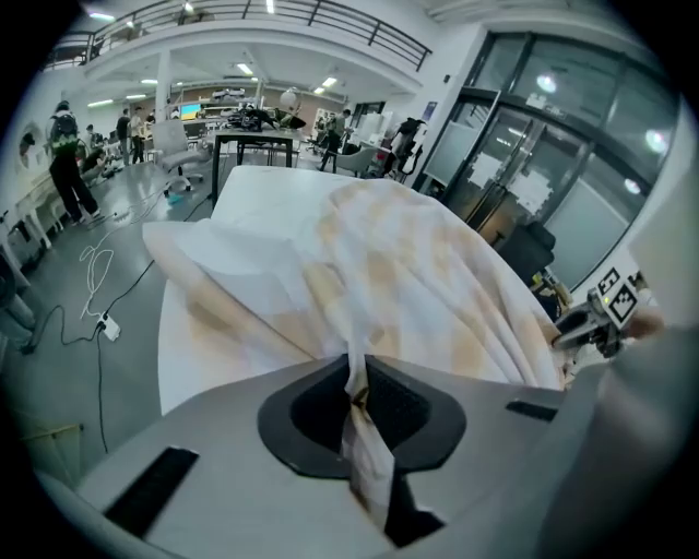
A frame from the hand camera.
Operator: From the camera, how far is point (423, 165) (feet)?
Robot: 10.1 ft
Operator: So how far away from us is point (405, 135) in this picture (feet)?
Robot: 8.5 ft
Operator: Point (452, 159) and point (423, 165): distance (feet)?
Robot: 2.3 ft
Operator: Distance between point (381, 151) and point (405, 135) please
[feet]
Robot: 2.4 ft
